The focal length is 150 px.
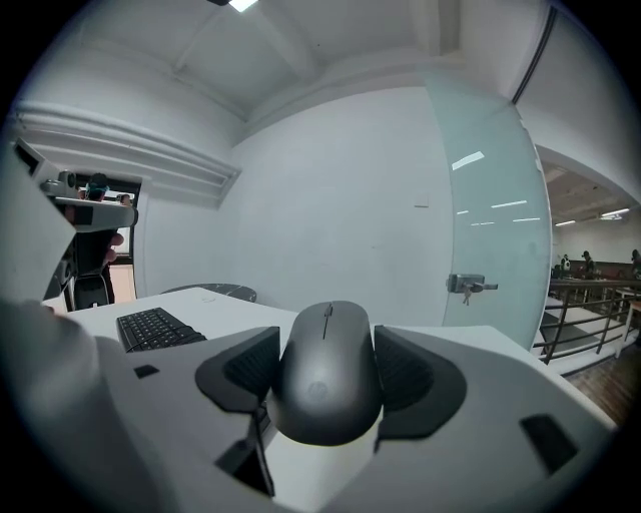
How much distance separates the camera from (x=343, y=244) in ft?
3.481

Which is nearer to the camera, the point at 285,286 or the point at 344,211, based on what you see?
the point at 344,211

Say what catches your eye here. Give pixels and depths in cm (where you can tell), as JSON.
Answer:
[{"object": "glass door", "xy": [487, 240]}, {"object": "mouse", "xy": [326, 385], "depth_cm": 6.3}, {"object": "keyboard", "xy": [155, 328]}]

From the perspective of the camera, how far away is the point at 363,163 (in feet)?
3.176

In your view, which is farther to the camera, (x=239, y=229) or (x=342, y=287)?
(x=239, y=229)

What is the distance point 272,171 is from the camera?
1.350 meters

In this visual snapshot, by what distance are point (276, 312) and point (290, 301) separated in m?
0.847

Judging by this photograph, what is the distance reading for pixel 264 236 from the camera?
4.616 ft

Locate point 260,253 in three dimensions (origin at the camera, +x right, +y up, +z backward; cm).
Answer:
(-61.7, 2.2, -143.6)

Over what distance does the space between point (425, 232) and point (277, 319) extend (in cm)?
91.3

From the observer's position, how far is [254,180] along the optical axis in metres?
1.474

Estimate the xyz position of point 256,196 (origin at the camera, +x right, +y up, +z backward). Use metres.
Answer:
(-0.697, 0.622, -1.458)

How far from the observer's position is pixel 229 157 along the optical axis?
1.750m

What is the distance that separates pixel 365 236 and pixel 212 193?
2118 millimetres

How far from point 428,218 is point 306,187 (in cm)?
92.0

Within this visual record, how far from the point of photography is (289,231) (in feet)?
4.152

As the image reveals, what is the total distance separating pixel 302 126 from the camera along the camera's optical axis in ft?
3.885

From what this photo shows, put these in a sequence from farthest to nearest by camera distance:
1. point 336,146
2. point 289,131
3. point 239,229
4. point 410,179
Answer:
point 239,229 → point 289,131 → point 336,146 → point 410,179
